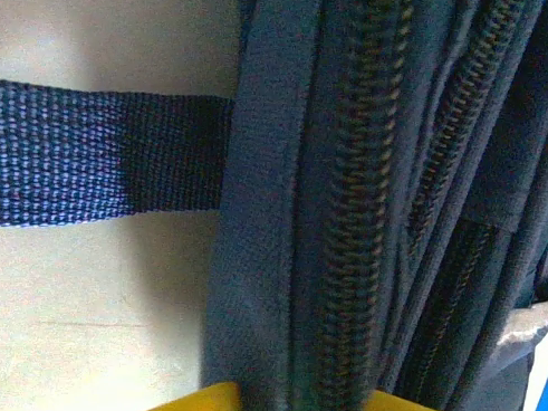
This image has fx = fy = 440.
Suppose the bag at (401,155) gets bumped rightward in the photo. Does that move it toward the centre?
no

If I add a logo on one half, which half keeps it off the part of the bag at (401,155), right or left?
left

